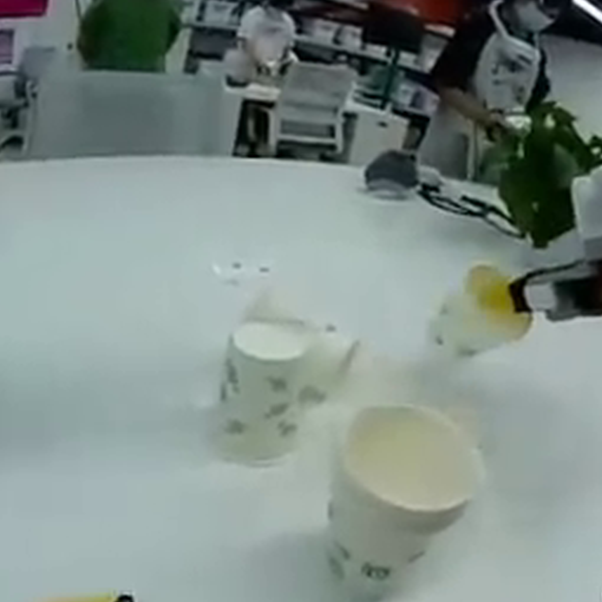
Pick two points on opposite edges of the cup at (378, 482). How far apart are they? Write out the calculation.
Physical size ≈ 6.4 cm
Edges: (340, 446), (436, 537)
Size in pixels = sqrt((436 - 340)^2 + (537 - 446)^2) = 132 px
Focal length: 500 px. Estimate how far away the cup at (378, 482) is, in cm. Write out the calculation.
Distance from the camera = focal length * physical size / size in pixels = 500 * 6.4 / 132 = 24.2 cm
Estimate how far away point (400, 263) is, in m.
0.729
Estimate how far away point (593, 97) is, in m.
4.804
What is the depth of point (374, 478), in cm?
22.7
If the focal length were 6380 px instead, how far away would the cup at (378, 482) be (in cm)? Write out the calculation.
Distance from the camera = focal length * physical size / size in pixels = 6380 * 6.4 / 132 = 309.3 cm
